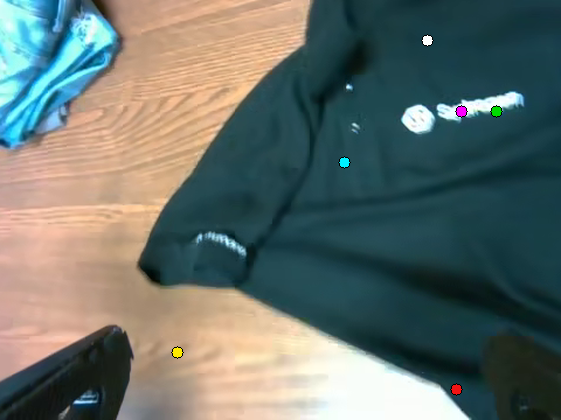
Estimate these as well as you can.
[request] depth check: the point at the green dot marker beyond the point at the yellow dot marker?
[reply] No
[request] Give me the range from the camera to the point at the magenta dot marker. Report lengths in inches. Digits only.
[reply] 12.6
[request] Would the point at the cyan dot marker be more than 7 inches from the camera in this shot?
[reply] Yes
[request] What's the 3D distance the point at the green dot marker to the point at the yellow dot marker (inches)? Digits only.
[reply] 15.9
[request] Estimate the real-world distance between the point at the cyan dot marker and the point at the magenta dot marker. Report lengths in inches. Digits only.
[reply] 4.4
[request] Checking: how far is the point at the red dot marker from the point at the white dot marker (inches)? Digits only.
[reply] 12.1
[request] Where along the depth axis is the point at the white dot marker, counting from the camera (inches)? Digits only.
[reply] 13.2
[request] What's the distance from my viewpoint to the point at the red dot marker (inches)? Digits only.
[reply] 12.2
